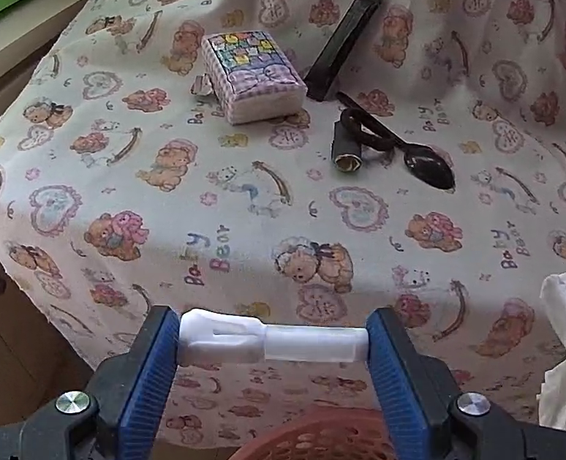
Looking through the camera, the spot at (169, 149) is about 26.8 cm away.
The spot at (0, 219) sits 22.0 cm from the camera.
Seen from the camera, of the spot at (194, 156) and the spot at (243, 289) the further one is the spot at (194, 156).
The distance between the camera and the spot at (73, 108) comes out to 29.1 cm.
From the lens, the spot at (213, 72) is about 29.3 cm away.
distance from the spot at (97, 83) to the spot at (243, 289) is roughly 21.0 cm
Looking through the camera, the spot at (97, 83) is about 31.3 cm away.
